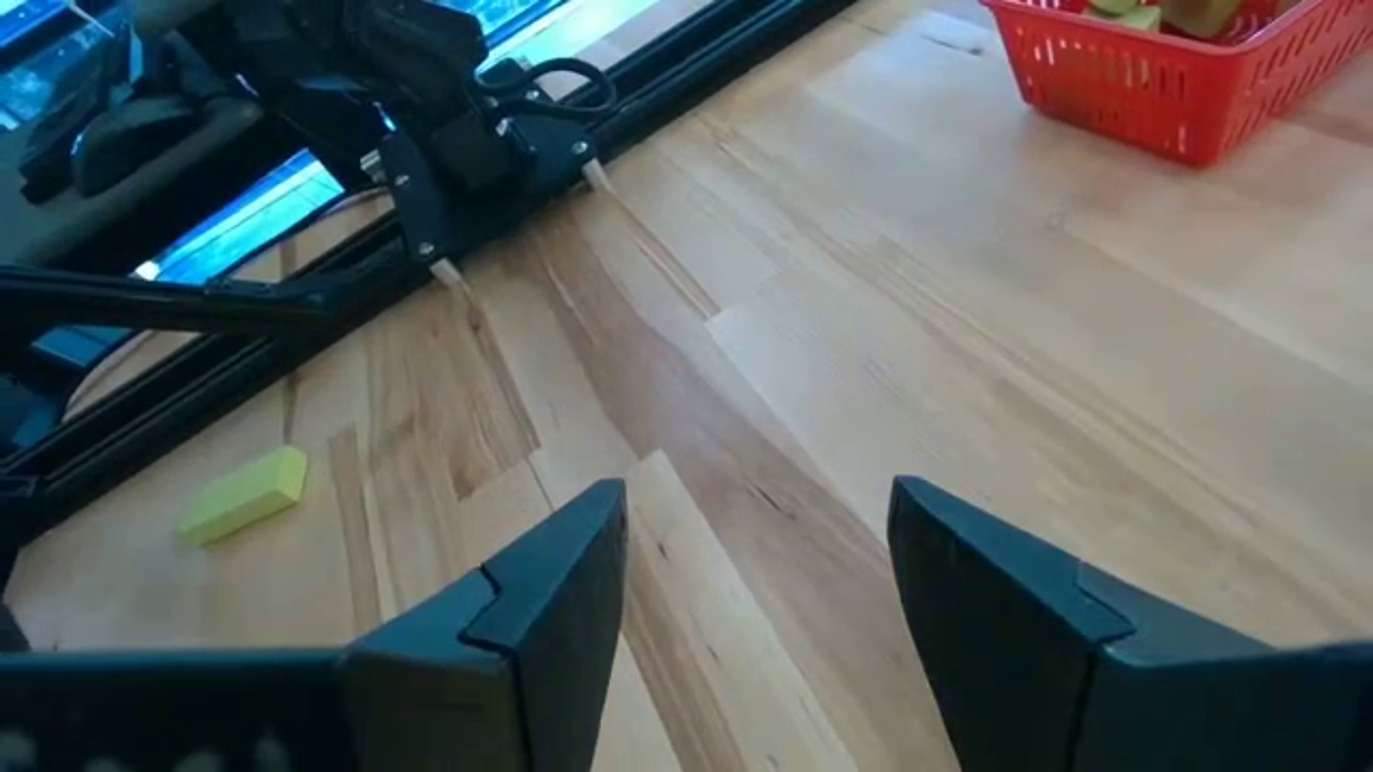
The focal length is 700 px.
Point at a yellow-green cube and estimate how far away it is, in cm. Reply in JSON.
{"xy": [260, 490], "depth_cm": 33.5}
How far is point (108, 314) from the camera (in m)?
0.354
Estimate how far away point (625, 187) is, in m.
0.404
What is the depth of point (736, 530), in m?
0.241
